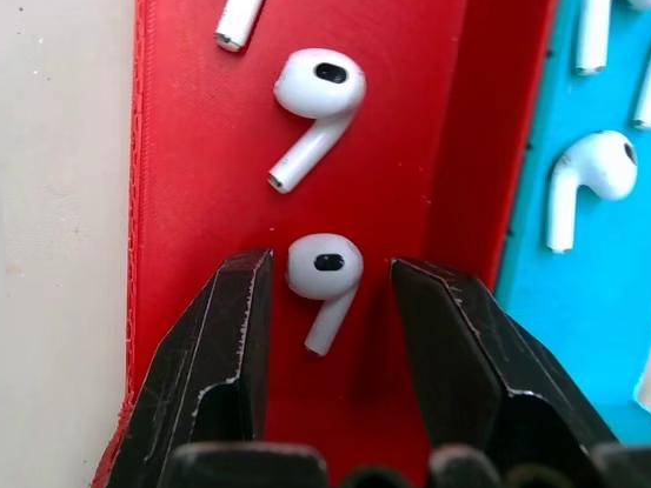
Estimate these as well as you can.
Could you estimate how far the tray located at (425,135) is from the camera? 0.107 meters.
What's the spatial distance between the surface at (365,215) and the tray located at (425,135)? 0.023 meters.
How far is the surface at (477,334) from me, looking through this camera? 0.071 meters.
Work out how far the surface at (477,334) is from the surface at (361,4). 0.071 meters.
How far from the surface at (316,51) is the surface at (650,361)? 0.126 meters.
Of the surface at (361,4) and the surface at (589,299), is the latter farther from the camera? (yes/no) Yes.
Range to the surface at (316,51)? 0.091 meters.
